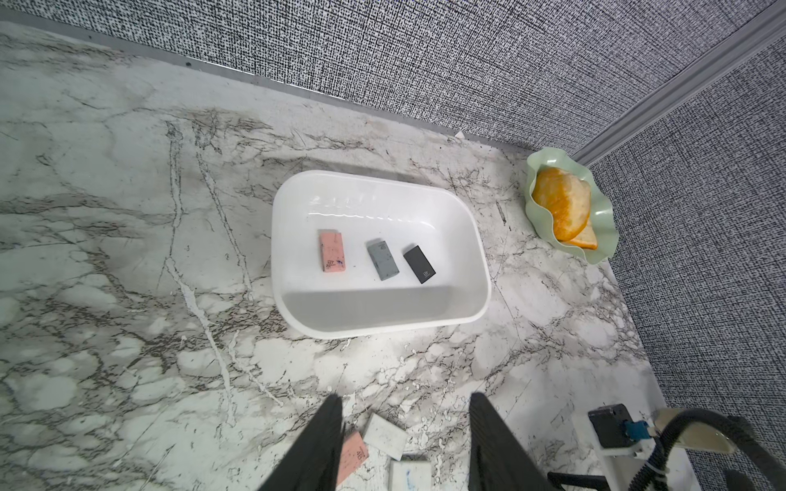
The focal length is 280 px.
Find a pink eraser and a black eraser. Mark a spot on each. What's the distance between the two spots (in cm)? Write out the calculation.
Pink eraser: at (331, 244), depth ≈ 31.6 cm
Black eraser: at (424, 271), depth ≈ 35.8 cm
Difference across the image ≈ 11.4 cm
Depth difference = 35.8 - 31.6 = 4.2 cm
Distance = √(difference across the image² + depth difference²) = √(11.4² + 4.2²) = 12.1 cm
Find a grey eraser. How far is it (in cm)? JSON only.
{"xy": [380, 254], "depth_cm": 34.0}
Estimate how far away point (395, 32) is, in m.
0.38
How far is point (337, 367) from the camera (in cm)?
28.3
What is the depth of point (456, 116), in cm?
51.2
